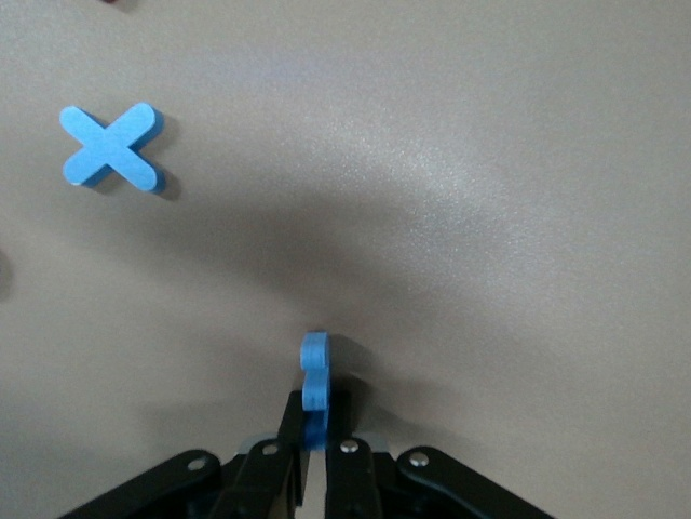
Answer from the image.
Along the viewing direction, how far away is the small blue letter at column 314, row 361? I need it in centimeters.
~14.0 cm
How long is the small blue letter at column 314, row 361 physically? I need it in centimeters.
~3.8 cm
